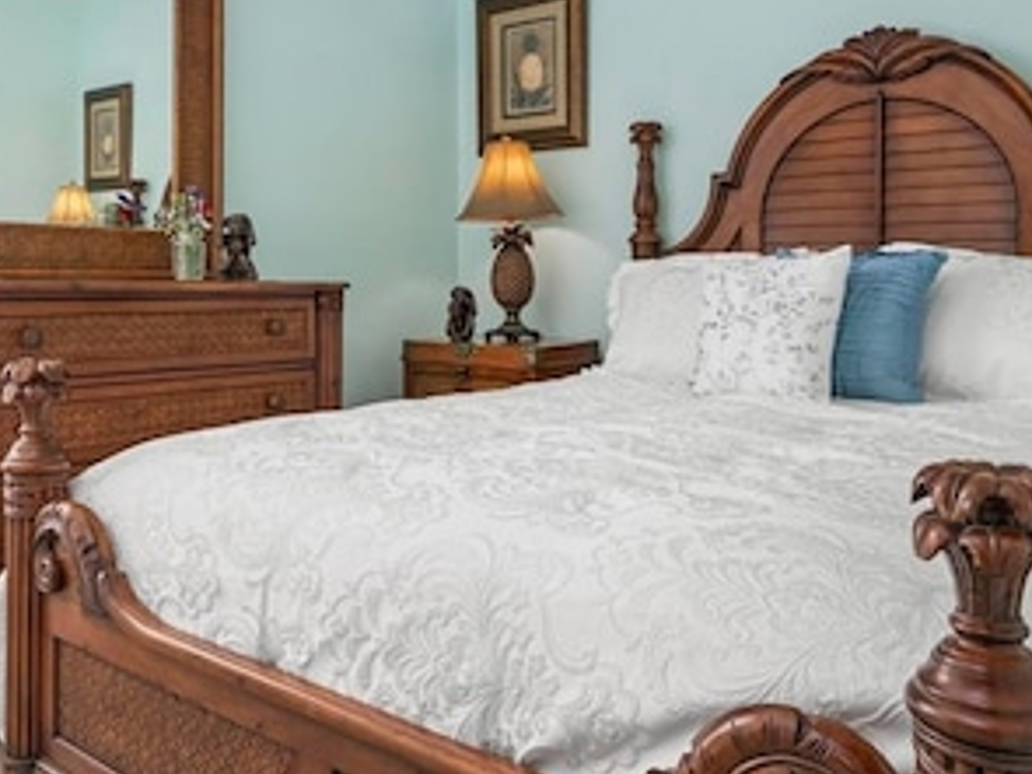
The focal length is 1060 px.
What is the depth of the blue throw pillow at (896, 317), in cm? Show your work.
Opposite edges: (898, 248), (873, 402)
True size ≈ 36.7 cm
Size in the image = sqrt((898 - 873)^2 + (402 - 248)^2) = 156 px
Distance = focal length * true size / size in the image = 1060 * 36.7 / 156 = 249.4 cm
